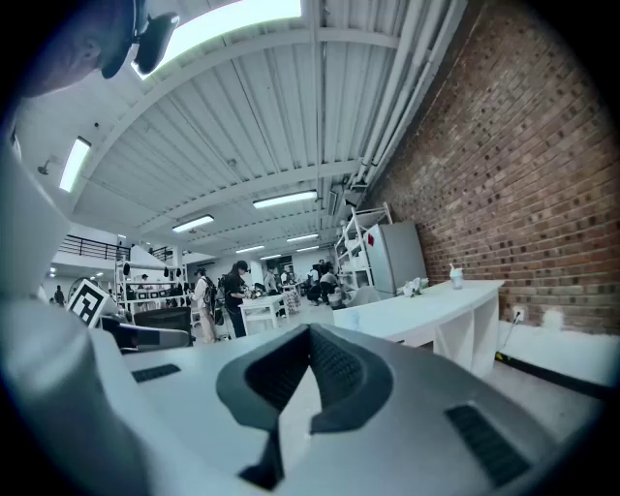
As for pixel (296, 311) and pixel (303, 233), the farther away is pixel (303, 233).
Pixel (234, 185) has a depth from the camera of 8.2 feet.
The depth at pixel (400, 232) is 5.5 feet.
Between pixel (218, 171) and pixel (240, 220), the object deeper in the scene is pixel (240, 220).
Pixel (205, 213) is at a depth of 10.3 feet.
Measured point to point, pixel (218, 171) and pixel (400, 232) are 9.7 feet apart.
